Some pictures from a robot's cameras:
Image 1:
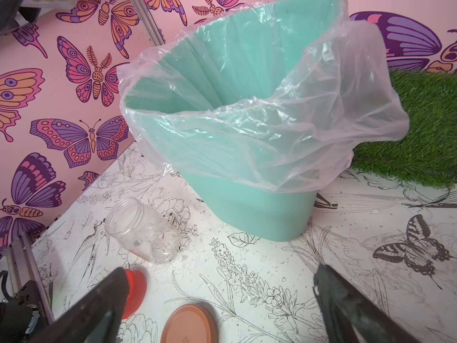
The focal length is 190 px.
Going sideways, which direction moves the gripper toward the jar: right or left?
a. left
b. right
a
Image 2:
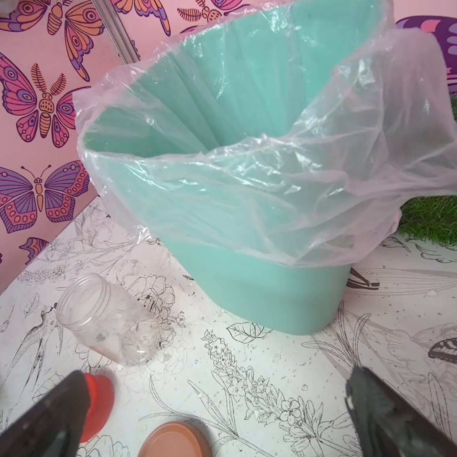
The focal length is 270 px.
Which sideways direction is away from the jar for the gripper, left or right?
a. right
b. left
a
